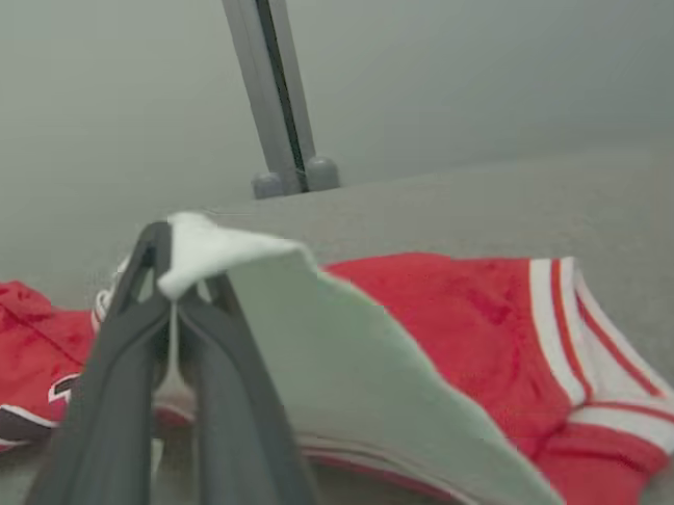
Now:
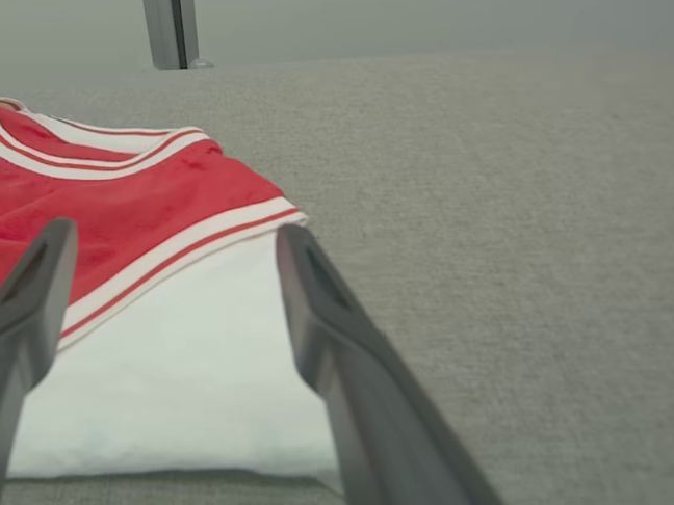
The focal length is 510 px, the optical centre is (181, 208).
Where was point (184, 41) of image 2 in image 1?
[298, 139]
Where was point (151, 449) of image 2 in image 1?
out of view
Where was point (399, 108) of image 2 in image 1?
[622, 244]
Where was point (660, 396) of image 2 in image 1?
out of view
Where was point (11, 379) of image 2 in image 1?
on the gripper
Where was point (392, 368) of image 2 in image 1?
on the gripper
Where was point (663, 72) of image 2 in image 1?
out of view
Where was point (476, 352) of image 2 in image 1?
out of view
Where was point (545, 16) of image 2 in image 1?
out of view
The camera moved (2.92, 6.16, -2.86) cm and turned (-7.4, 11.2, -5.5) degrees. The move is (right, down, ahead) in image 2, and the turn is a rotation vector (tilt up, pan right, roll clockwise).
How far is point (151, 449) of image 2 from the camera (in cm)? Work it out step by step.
In image 1: out of view, so can't triangulate
Depth ~ 14.9 cm
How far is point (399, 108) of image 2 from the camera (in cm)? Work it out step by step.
In image 1: (622, 244)
Lens distortion: too large to triangulate
Depth ~ 30.0 cm
